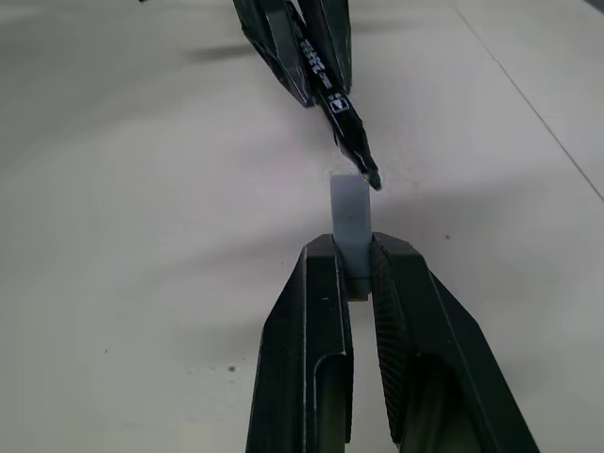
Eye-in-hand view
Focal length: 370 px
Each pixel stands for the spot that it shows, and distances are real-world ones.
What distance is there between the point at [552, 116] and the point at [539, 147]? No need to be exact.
About 4 cm, straight-line.
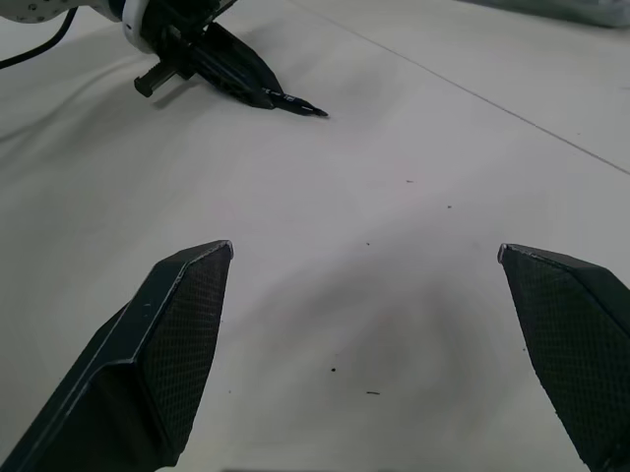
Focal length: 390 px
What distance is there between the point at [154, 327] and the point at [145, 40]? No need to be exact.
About 30 cm, straight-line.
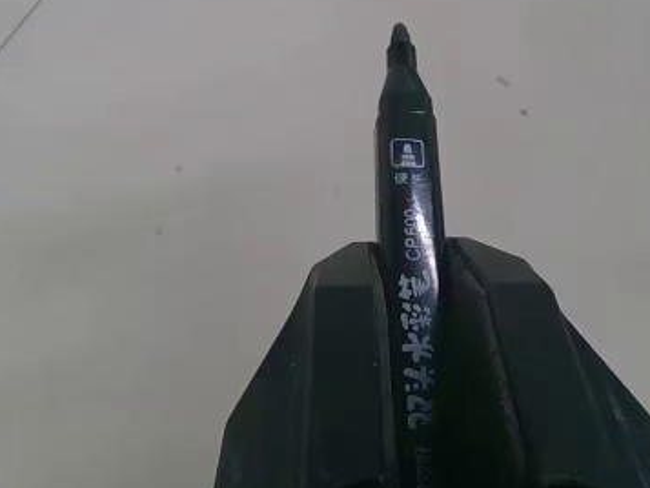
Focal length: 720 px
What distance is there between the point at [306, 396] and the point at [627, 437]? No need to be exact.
About 3 cm, straight-line.
